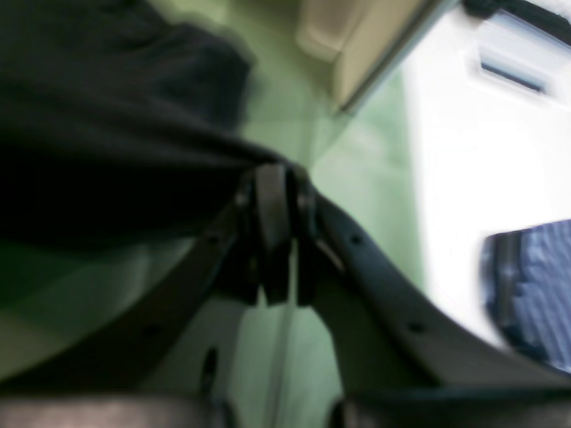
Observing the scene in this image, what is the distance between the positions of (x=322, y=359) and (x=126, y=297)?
18.4 centimetres

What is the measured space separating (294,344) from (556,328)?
37.3cm

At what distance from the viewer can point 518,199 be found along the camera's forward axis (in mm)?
509

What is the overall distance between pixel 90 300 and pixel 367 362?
0.27m

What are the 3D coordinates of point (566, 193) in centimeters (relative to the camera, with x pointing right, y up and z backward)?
(49.1, 3.6, -56.8)

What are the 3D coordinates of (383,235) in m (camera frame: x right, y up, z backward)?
(0.114, -0.025, -0.383)

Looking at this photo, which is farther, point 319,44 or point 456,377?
point 319,44

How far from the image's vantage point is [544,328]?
0.42 m

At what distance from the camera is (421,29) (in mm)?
314

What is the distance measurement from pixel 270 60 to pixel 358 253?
0.41 m

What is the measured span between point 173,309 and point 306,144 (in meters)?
0.35

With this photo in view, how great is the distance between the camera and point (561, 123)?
25.78 inches

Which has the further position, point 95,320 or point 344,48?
point 344,48

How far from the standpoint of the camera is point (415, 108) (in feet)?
1.62

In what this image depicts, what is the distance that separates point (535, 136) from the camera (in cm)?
59.6

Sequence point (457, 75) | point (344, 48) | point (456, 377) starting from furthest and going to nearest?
point (457, 75)
point (344, 48)
point (456, 377)

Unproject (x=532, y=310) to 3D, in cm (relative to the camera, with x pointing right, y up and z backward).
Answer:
(32.2, -12.6, -42.3)

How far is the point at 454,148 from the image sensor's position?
1.621 ft

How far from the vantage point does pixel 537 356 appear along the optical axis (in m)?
0.40

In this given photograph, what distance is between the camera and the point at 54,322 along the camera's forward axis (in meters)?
0.25

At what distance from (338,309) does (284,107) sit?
1.176ft

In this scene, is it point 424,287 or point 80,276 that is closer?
point 80,276

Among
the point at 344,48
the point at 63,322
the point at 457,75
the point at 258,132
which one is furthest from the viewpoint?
the point at 457,75
